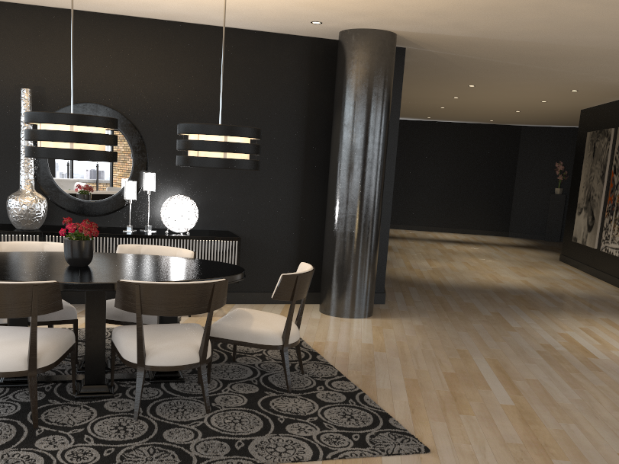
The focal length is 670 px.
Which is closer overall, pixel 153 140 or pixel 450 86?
pixel 153 140

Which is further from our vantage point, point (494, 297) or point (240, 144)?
point (494, 297)

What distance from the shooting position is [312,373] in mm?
4718

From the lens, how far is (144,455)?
10.5 ft

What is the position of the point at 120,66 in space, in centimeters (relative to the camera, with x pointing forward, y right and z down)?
(639, -177, -154)

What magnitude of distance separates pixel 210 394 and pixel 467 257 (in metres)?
9.00

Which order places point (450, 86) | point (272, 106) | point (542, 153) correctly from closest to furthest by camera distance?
point (272, 106), point (450, 86), point (542, 153)

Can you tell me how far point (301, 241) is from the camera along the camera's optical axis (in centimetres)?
714

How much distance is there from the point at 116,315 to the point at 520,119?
12589mm

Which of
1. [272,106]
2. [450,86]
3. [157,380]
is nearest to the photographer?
[157,380]

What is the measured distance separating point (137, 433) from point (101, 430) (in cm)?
19

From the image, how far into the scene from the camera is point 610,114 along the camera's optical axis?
1098 centimetres

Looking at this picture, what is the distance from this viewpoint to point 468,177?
1717 cm

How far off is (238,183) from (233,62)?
117 centimetres

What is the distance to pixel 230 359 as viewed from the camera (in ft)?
16.1

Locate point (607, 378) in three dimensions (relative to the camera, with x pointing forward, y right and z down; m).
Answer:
(5.19, 2.28, 1.13)

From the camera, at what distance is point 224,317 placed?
4448mm

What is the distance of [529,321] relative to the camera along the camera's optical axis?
23.2ft

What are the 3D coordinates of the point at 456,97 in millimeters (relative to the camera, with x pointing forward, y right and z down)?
(11606, 2449, -2235)

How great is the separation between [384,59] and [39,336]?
4.18 meters

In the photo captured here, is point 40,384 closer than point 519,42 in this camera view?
Yes

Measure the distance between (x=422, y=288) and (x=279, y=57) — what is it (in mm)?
3543

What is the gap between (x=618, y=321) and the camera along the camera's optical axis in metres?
7.44
